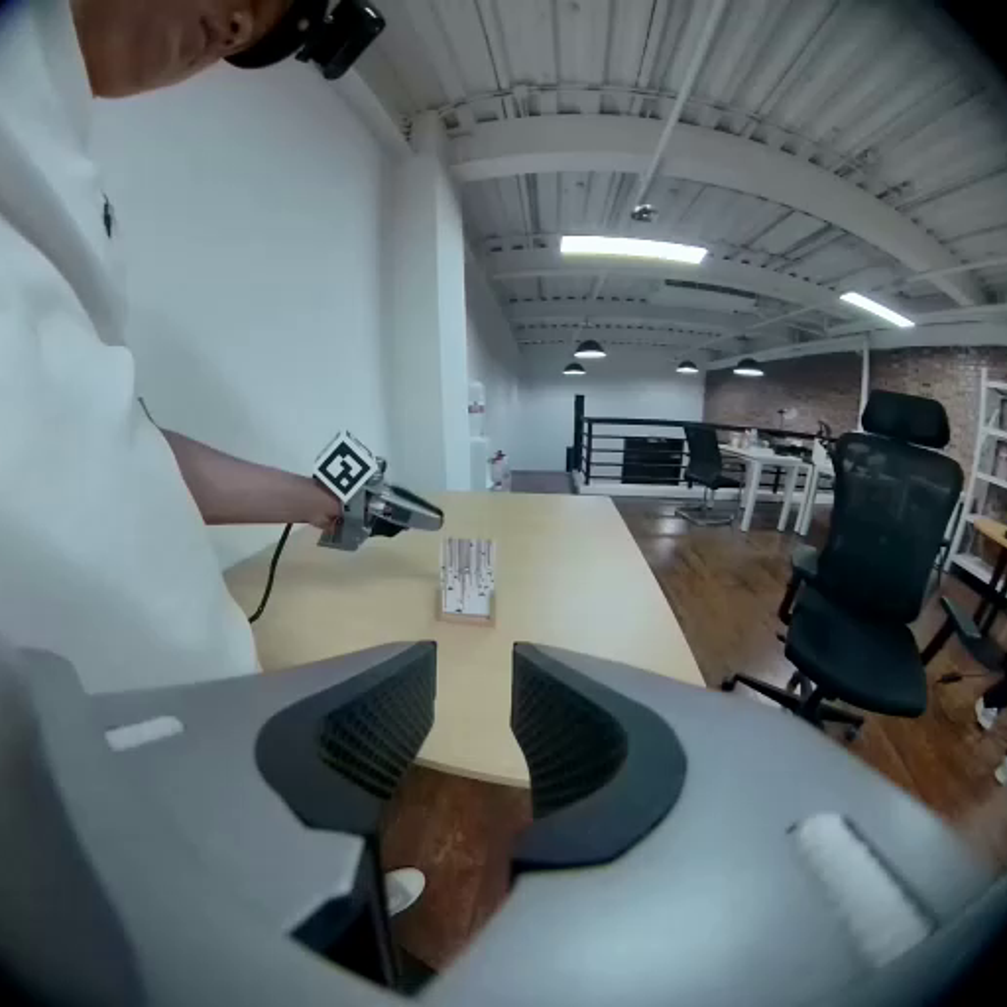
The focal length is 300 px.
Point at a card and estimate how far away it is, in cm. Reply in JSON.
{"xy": [467, 571], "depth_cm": 48.3}
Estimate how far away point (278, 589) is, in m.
0.572
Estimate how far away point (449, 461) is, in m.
1.581
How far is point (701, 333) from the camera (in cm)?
433.7
